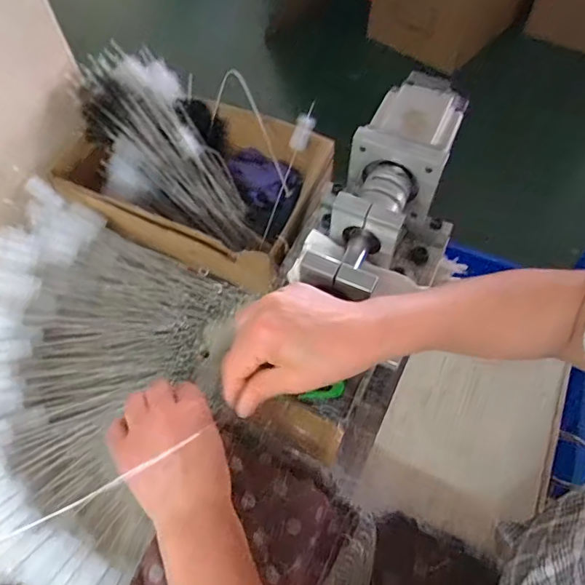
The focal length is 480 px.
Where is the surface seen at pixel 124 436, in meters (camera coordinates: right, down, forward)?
(-0.128, 0.110, 0.365)

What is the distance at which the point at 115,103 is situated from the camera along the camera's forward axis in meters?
0.540

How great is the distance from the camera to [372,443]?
480 millimetres

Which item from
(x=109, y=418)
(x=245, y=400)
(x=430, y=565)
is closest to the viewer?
(x=245, y=400)

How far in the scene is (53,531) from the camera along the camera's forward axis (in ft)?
1.323

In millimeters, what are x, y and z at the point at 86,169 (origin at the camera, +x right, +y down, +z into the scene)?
(-249, -148, 580)

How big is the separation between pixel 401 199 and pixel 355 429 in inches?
9.13

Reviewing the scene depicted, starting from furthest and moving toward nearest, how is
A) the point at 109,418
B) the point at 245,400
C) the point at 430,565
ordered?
the point at 109,418, the point at 430,565, the point at 245,400

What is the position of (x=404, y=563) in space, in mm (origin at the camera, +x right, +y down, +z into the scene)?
(97, 233, 412)

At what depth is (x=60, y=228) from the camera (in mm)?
509

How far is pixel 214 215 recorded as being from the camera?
1.842 feet

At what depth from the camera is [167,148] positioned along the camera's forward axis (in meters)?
0.555

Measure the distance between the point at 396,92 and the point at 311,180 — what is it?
0.122 m

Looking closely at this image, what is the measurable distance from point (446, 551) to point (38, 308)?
455mm

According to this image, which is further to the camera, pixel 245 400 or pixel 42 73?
pixel 42 73

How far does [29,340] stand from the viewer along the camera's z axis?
473 mm

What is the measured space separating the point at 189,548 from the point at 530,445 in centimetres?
35.4

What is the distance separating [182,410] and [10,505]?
0.174 m

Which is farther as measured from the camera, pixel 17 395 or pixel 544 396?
pixel 544 396

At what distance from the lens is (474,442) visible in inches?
19.20

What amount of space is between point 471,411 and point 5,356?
0.467 meters

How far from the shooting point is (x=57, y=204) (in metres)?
0.507

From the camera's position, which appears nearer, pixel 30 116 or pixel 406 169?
pixel 406 169
